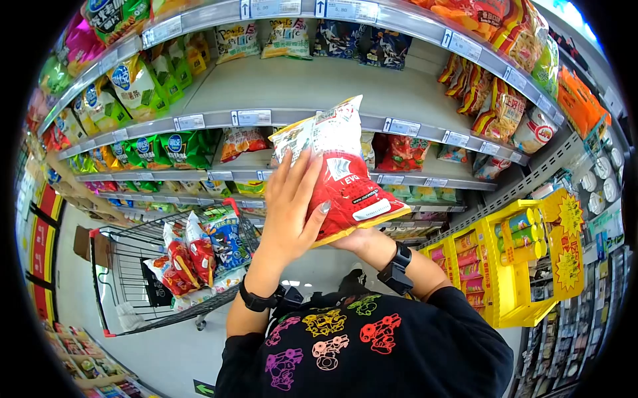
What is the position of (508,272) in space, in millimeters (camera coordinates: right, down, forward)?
(840, 342, 612)

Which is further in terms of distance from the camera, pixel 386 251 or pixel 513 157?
pixel 513 157

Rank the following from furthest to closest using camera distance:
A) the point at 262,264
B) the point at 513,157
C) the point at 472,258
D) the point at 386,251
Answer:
the point at 472,258
the point at 513,157
the point at 386,251
the point at 262,264

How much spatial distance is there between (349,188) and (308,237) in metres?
0.080

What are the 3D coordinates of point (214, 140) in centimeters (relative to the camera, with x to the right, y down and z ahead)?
(-42.0, -22.0, 66.8)

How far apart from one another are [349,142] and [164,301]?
1.000 metres

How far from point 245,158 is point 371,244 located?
50.9 centimetres

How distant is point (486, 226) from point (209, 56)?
1.275 meters

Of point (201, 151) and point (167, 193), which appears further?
point (167, 193)

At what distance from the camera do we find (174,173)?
606 mm

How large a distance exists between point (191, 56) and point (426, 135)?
29.47 inches

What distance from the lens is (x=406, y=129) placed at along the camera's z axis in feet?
1.463

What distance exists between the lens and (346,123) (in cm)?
28.7

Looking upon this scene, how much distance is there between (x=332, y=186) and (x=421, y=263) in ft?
0.750

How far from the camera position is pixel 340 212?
261mm

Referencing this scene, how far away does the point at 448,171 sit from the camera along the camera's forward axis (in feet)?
2.316

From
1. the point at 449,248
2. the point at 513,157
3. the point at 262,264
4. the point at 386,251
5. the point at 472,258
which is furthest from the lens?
the point at 449,248

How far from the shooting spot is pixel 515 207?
0.490 metres

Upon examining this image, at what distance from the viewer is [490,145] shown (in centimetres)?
47.4

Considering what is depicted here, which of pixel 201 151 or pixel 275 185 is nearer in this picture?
pixel 275 185

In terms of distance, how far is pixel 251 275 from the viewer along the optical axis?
276 mm

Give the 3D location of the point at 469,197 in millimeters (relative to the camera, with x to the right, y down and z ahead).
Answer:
(851, -6, 1001)

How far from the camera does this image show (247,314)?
27.7 centimetres
